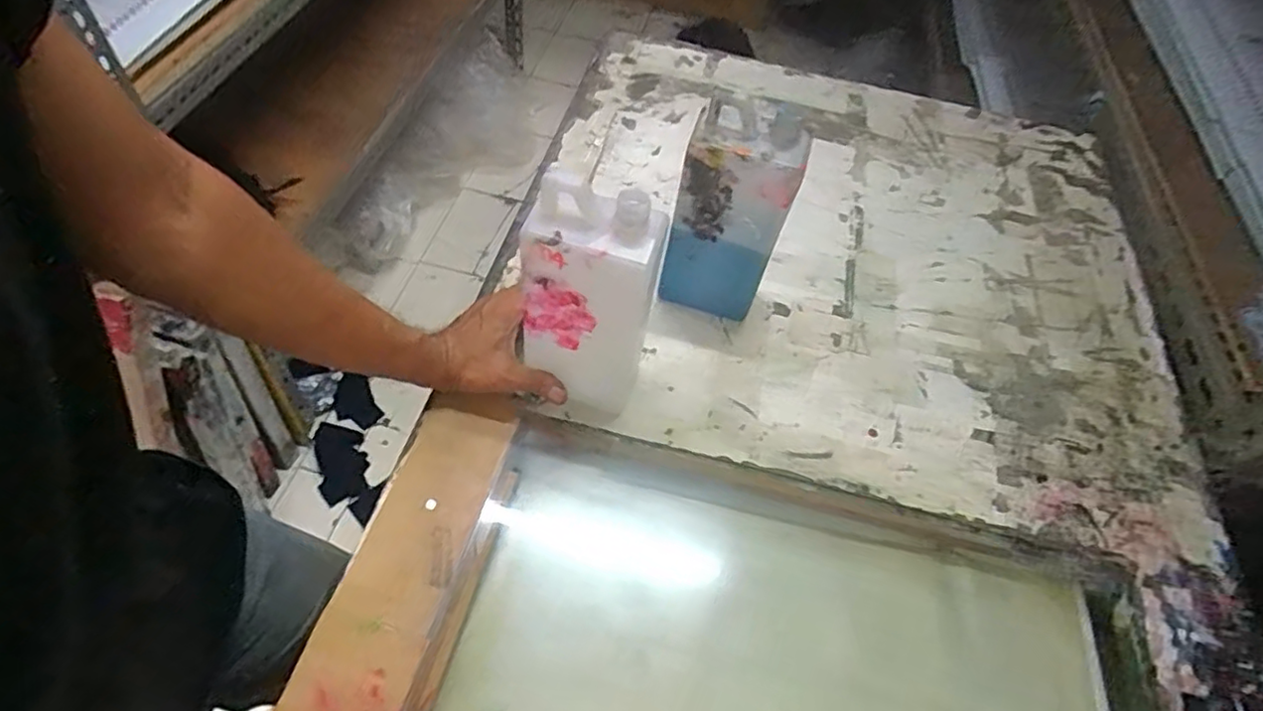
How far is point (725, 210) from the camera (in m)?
0.551
